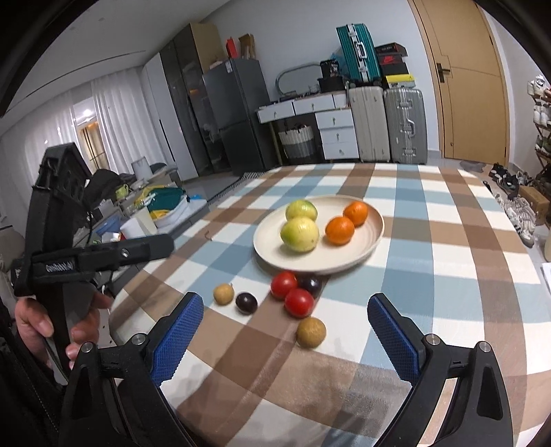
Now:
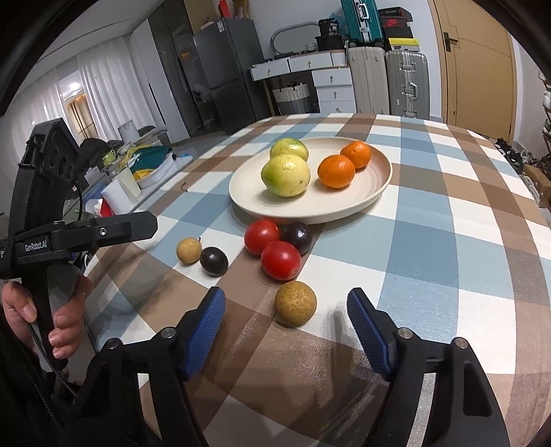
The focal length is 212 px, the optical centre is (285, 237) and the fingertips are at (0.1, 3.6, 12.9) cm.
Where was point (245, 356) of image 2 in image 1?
[274, 371]
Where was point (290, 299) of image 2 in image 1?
[308, 329]
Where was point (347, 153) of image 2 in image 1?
[348, 213]
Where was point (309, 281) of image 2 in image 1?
[320, 317]
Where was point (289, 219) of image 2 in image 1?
[304, 272]
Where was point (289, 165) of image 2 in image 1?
[303, 227]
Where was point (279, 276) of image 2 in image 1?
[298, 314]
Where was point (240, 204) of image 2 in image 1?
[264, 258]
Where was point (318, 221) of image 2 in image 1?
[326, 273]
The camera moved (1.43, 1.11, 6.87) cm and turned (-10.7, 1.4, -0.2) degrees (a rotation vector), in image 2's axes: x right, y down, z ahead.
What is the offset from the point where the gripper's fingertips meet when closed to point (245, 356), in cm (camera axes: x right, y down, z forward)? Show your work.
Match in image 1: (274, 371)
Lens distortion: too large to triangulate
Estimated depth ≈ 13.9 cm
Right of the camera ≈ -3.0 cm
Down from the camera ≈ 8.9 cm
Offset = (right, down, depth) - fingertips = (-3.0, 8.9, 13.9) - (0.1, 3.6, 12.9) = (-3.1, 5.3, 1.0) cm
Between the fingers? no
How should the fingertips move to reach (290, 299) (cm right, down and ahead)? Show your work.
Match in image 1: (308, 329)
Lens distortion: too large to triangulate
Estimated depth ≈ 14.2 cm
Right of the camera ≈ 0.4 cm
Down from the camera ≈ 4.3 cm
Offset = (right, down, depth) - fingertips = (0.4, 4.3, 14.2) - (0.1, 3.6, 12.9) = (0.3, 0.7, 1.3) cm
Between the fingers? maybe
